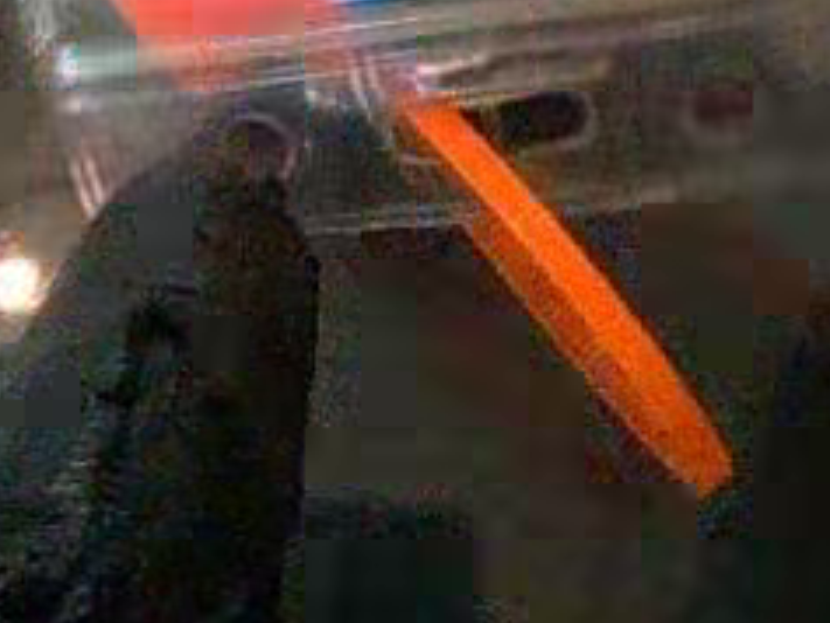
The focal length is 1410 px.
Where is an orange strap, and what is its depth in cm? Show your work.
Location: (516, 232)
Endpoints: (415, 107), (722, 484)
Span in pixels = √((722 - 415)² + (484 - 107)²) = 486 px
Physical span ≈ 3.7 cm
Distance = focal length · physical span / span in pixels = 1410 · 3.7 / 486 = 10.7 cm
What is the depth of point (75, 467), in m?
0.064
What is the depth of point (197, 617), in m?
0.067
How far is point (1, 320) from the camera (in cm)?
11.7
